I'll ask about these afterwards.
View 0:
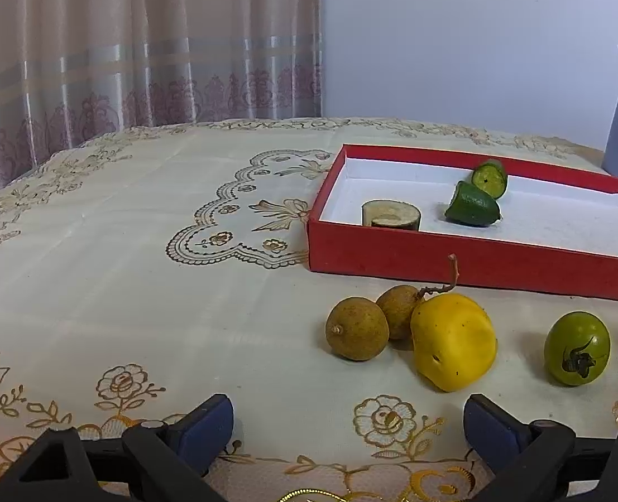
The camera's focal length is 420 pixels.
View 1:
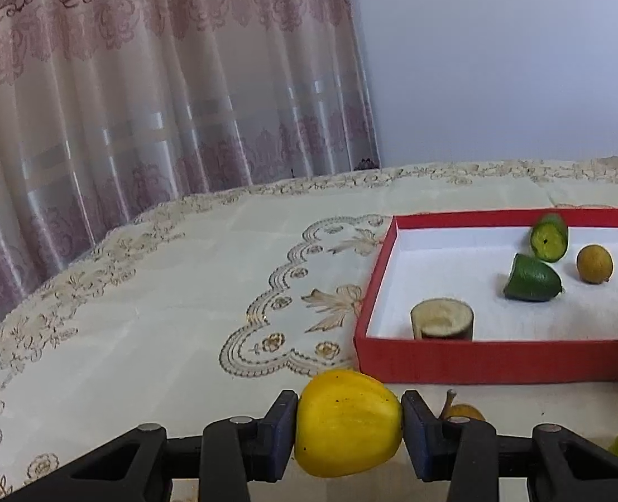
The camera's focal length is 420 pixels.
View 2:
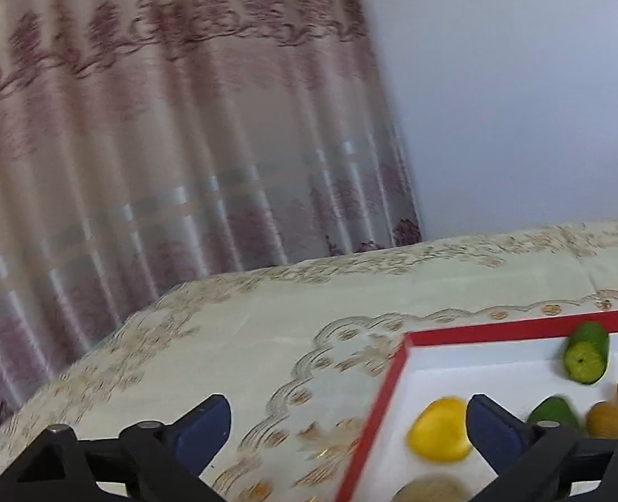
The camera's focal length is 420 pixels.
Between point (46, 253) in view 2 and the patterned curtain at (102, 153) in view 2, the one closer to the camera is point (46, 253) in view 2.
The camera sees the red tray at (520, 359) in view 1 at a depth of 193 mm.
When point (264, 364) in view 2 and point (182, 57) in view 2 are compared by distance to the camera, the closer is point (264, 364) in view 2.
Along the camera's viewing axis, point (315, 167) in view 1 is 1317 mm out.
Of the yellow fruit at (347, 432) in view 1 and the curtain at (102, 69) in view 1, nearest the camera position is the yellow fruit.
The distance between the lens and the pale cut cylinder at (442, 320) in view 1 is 219 mm.
